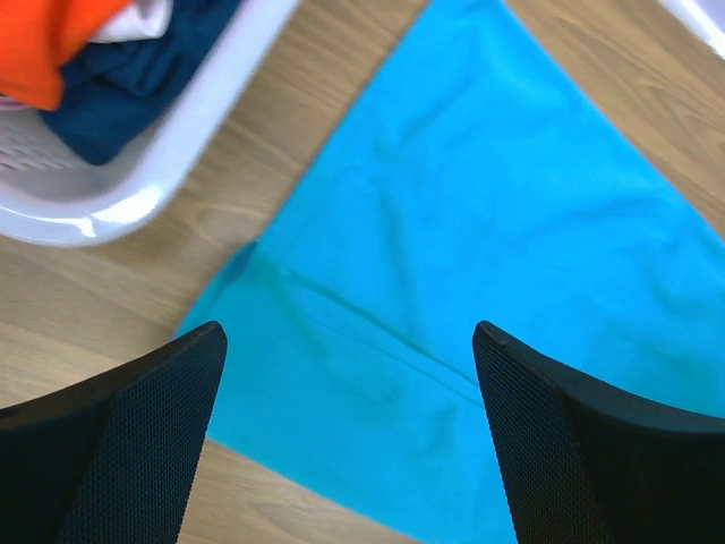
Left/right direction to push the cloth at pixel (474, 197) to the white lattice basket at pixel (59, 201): left.
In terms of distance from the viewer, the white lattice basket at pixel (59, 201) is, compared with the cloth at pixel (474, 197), closer.
